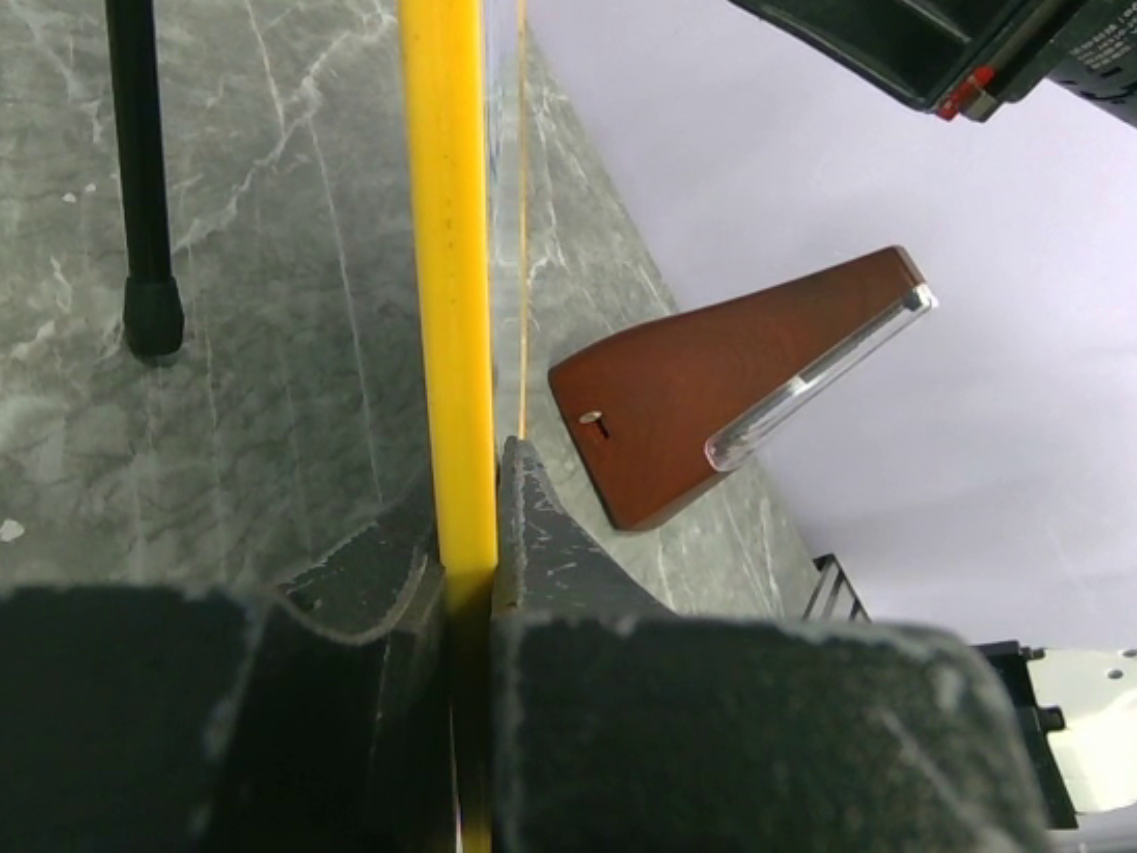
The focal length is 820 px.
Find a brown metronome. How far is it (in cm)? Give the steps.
Position in the image: (667, 401)
Edge pixels: (581, 457), (927, 284)
Apparent span = sqrt((927 - 581)^2 + (457 - 284)^2) = 387 px
True span: about 20.1 cm
Depth = focal length * true span / apparent span = 820 * 20.1 / 387 = 42.6 cm
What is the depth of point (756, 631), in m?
0.03
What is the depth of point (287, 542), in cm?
28.6
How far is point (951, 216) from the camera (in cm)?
64.9
